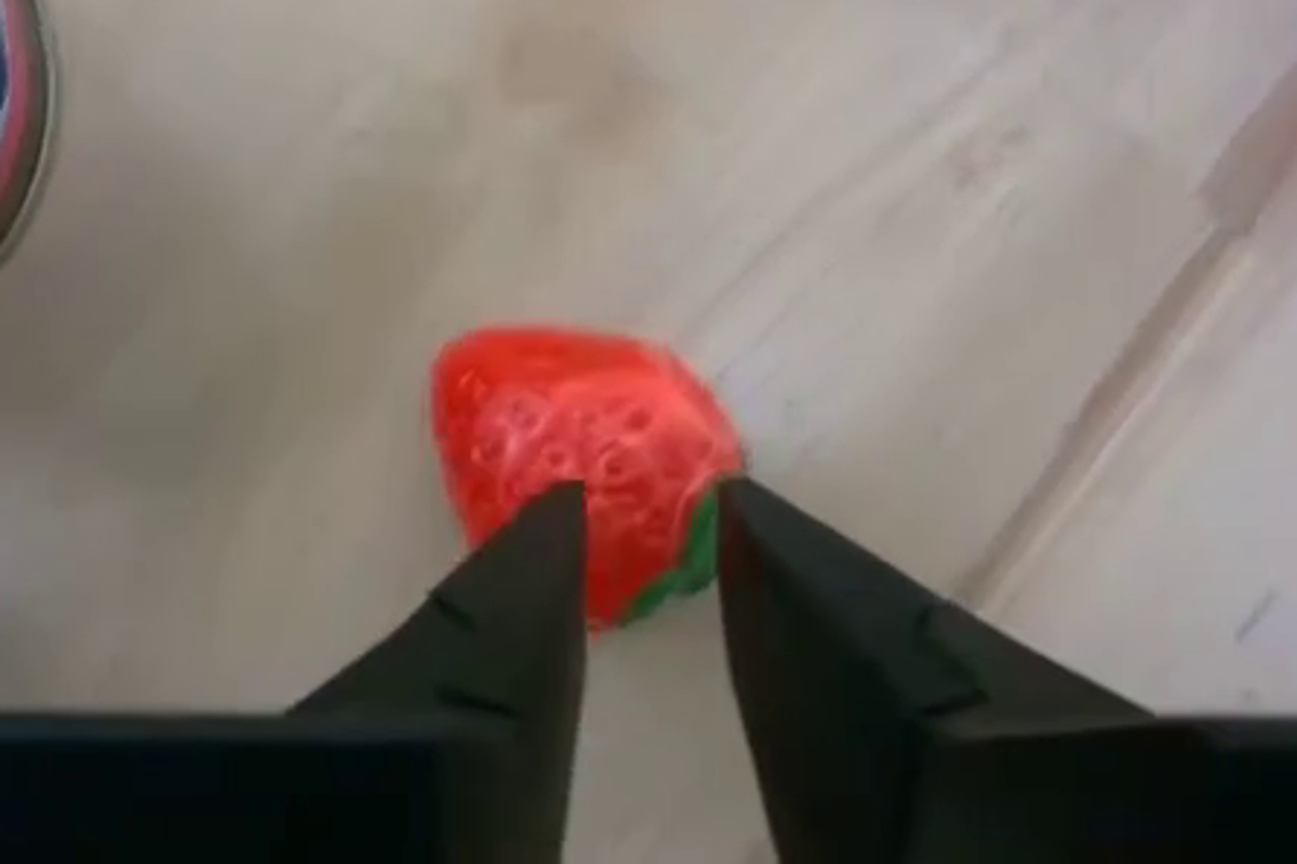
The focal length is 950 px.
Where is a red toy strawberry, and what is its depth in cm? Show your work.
Location: (565, 440)
Opposite edges: (587, 333), (587, 621)
Size in pixels = 621 - 333 = 288 px
Actual size: about 3.9 cm
Depth = focal length * actual size / size in pixels = 950 * 3.9 / 288 = 12.9 cm
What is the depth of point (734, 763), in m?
0.142
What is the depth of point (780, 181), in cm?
14.7
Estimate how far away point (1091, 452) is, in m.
0.150
